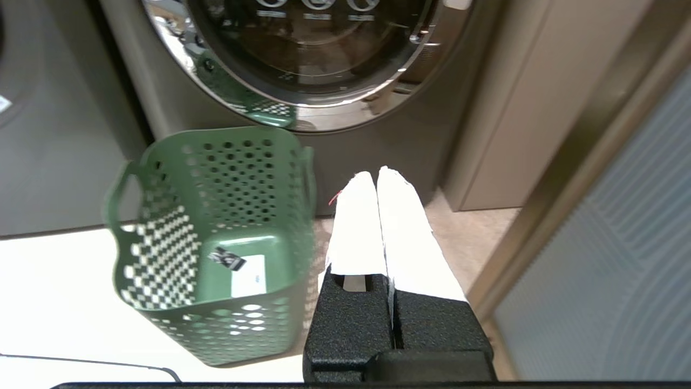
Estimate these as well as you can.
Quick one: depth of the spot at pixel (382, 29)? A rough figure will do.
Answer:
0.61 m
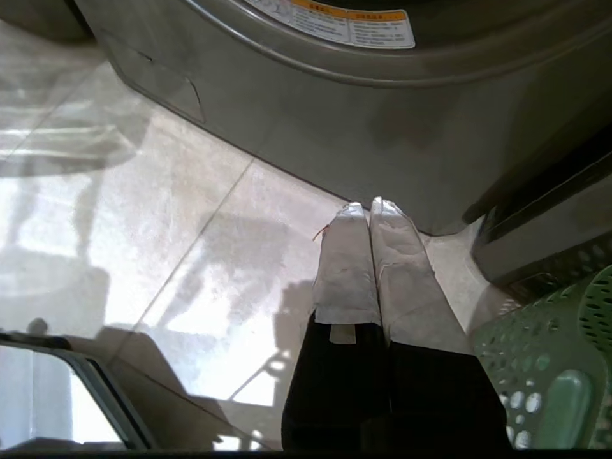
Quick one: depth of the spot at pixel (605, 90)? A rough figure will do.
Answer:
0.36 m
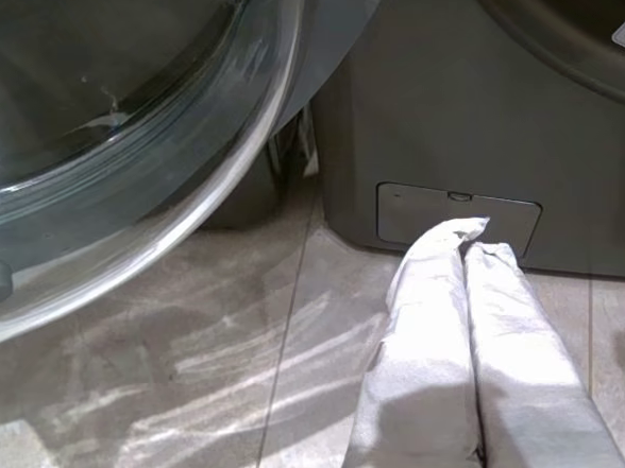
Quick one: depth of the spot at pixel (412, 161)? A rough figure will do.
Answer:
0.64 m
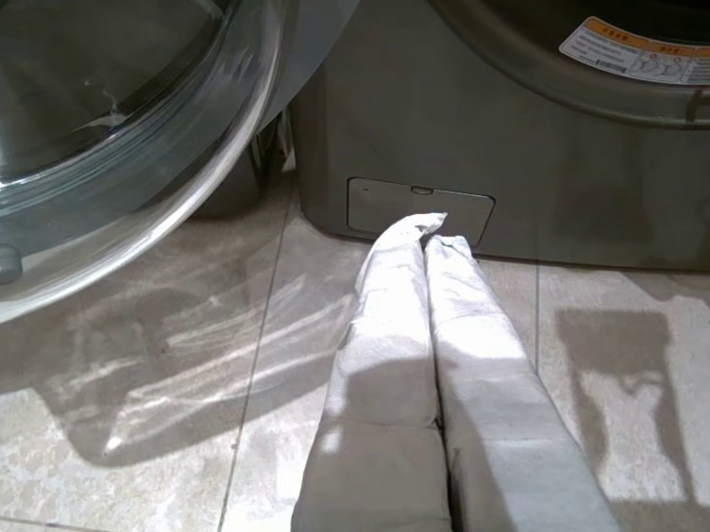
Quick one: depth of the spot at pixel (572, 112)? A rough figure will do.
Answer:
0.54 m
